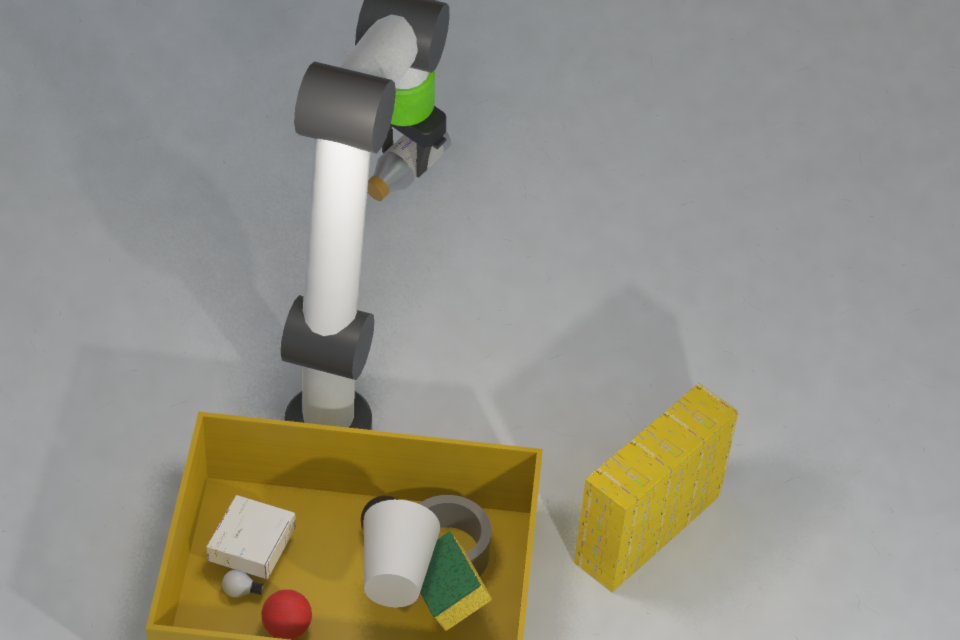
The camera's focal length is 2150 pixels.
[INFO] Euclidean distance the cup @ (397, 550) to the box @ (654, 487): 1ft
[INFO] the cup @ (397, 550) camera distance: 8ft
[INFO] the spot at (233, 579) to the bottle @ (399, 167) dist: 2ft
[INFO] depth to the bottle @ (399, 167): 9ft
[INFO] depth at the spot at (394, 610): 8ft
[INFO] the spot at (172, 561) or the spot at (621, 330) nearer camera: the spot at (172, 561)
